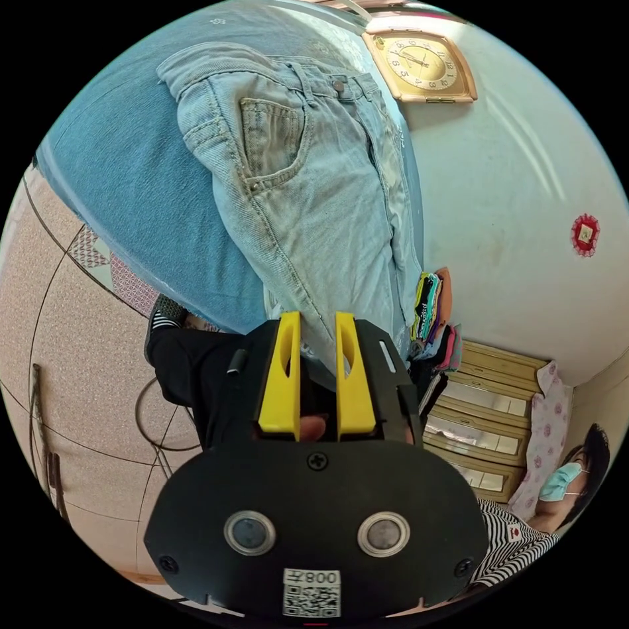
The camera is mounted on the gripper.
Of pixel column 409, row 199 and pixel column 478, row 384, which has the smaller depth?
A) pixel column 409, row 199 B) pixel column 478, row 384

A) pixel column 409, row 199

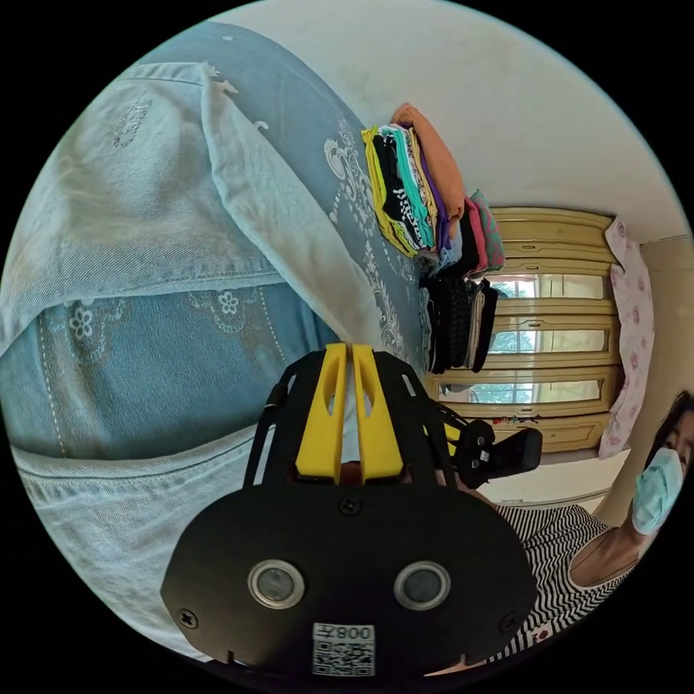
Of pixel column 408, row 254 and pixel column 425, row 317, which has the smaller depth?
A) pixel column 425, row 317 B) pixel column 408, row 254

B) pixel column 408, row 254

